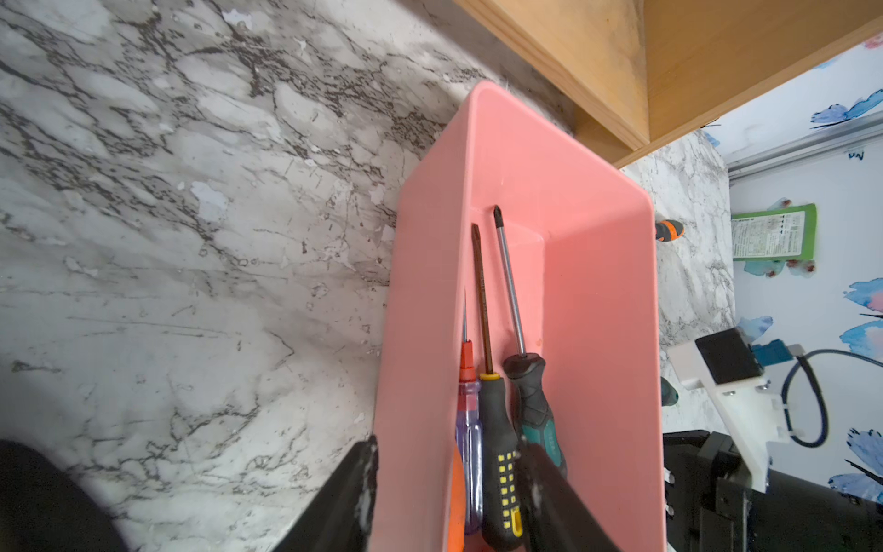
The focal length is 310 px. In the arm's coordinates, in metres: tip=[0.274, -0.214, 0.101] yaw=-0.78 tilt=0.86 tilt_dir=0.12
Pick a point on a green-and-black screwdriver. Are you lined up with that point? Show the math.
Green-and-black screwdriver: at (525, 365)
Where the gripper would land if lowered straight down: (434, 450)
Gap right in the picture ≈ 0.100 m
Gap up in the picture ≈ 0.017 m
Picture right, in the arm's axes = (cos(yaw), sin(yaw)) = (cos(-0.78), sin(-0.78)) = (0.711, -0.703)
Picture up, in the arm's axes = (-sin(yaw), cos(yaw)) = (0.703, 0.711)
Move = gap right × picture right + gap up × picture up = 0.100 × (0.711, -0.703) + 0.017 × (0.703, 0.711) = (0.083, -0.058) m
Goal = tip + move = (0.274, -0.214) + (0.083, -0.058) = (0.357, -0.272) m
Length of the move = √(0.083² + (-0.058)²) = 0.101 m
Lined up (within 0.02 m)? 0.101 ≥ 0.02, so no
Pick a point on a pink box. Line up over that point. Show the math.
Pink box: at (501, 158)
Where the gripper would land if lowered straight down: (434, 450)
Gap right in the picture ≈ 0.057 m
Gap up in the picture ≈ 0.124 m
Picture right, in the arm's axes = (cos(yaw), sin(yaw)) = (cos(-0.78), sin(-0.78)) = (0.711, -0.703)
Picture up, in the arm's axes = (-sin(yaw), cos(yaw)) = (0.703, 0.711)
Move = gap right × picture right + gap up × picture up = 0.057 × (0.711, -0.703) + 0.124 × (0.703, 0.711) = (0.128, 0.048) m
Goal = tip + move = (0.274, -0.214) + (0.128, 0.048) = (0.402, -0.166) m
Length of the move = √(0.128² + 0.048²) = 0.137 m
Lined up before moving (within 0.02 m)? 0.137 ≥ 0.02, so no
